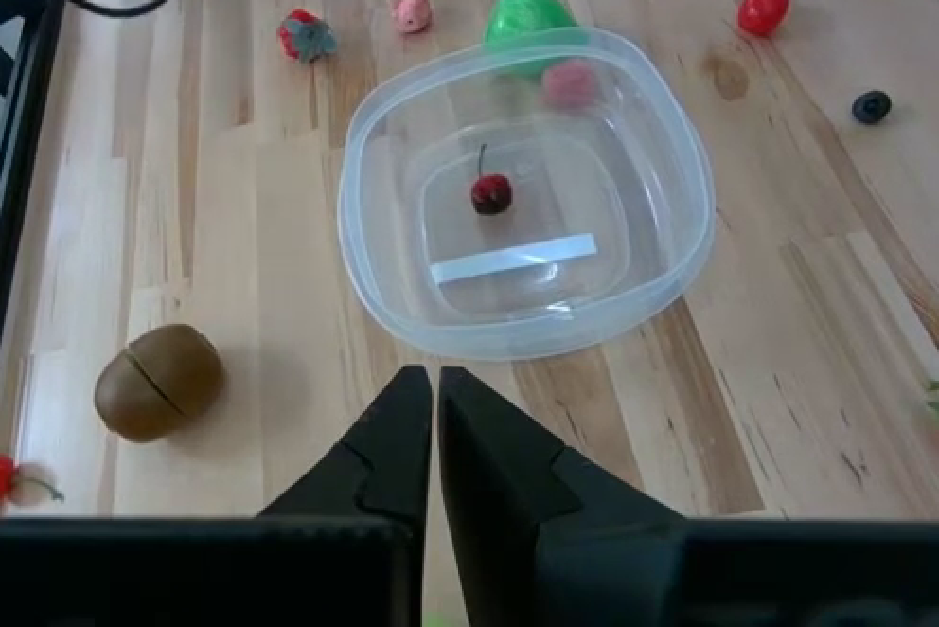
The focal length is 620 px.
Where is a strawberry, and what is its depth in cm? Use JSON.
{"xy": [303, 31], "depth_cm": 42.2}
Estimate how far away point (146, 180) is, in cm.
43.2
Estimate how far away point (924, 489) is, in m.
0.24
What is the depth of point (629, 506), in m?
0.06
